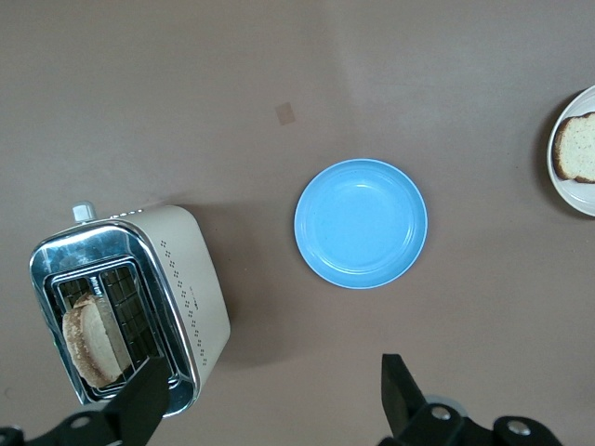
[request] What distance is the toaster at <178, 280> from the robot's fingertips? Tell me briefly.
[reply] Around 30.5 cm, I'd say.
